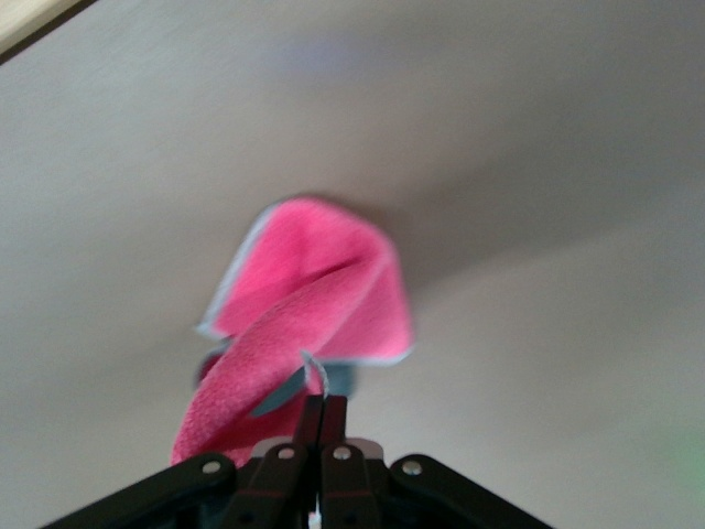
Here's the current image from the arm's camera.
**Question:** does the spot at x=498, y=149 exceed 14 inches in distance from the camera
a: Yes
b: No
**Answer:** b

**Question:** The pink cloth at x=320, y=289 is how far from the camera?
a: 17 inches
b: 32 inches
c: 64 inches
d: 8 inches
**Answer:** d

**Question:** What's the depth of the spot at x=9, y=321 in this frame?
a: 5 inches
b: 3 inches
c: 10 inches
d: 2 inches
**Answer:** c

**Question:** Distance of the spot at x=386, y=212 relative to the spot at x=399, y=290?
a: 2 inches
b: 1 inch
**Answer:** a

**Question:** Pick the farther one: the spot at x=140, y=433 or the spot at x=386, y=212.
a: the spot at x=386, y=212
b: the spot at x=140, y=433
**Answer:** b

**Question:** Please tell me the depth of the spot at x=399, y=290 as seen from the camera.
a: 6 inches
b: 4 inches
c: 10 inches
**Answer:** c

